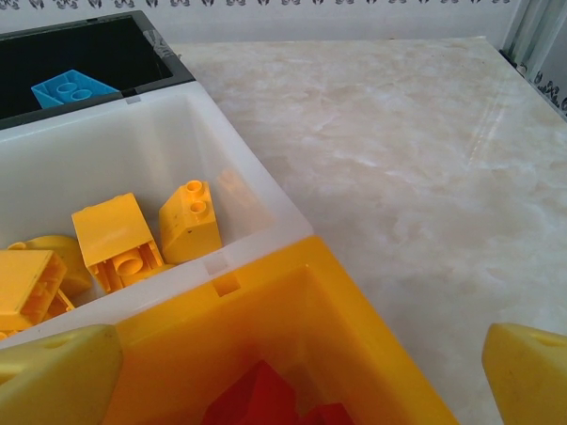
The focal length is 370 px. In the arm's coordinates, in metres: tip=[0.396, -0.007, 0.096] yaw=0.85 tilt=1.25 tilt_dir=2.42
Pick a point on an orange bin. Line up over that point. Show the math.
Orange bin: at (320, 297)
Spot straight below the gripper: (304, 412)
Offset right in the picture ≈ 0.006 m
Offset up in the picture ≈ 0.021 m
Picture right, in the arm's axes = (cos(yaw), sin(yaw)) = (cos(0.85), sin(0.85)) = (0.660, 0.751)
Picture up, in the arm's axes = (-sin(yaw), cos(yaw)) = (-0.751, 0.660)
Move = offset right · picture right + offset up · picture up = 0.006 · (0.660, 0.751) + 0.021 · (-0.751, 0.660) = (-0.012, 0.018) m
Goal = tip + move = (0.396, -0.007) + (-0.012, 0.018) = (0.384, 0.011) m
Length of the move = √((-0.012)² + 0.018²) = 0.022 m
Lined up to begin with (within 0.02 m)? 0.022 ≥ 0.02, so no
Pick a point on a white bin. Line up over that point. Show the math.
White bin: at (160, 144)
Spot straight below the gripper: (304, 412)
Offset right in the picture ≈ -0.075 m
Offset up in the picture ≈ 0.120 m
Picture right, in the arm's axes = (cos(yaw), sin(yaw)) = (cos(0.85), sin(0.85)) = (0.660, 0.751)
Picture up, in the arm's axes = (-sin(yaw), cos(yaw)) = (-0.751, 0.660)
Move = offset right · picture right + offset up · picture up = -0.075 · (0.660, 0.751) + 0.120 · (-0.751, 0.660) = (-0.140, 0.023) m
Goal = tip + move = (0.396, -0.007) + (-0.140, 0.023) = (0.256, 0.016) m
Length of the move = √((-0.140)² + 0.023²) = 0.142 m
Lined up to begin with (within 0.02 m)? 0.142 ≥ 0.02, so no
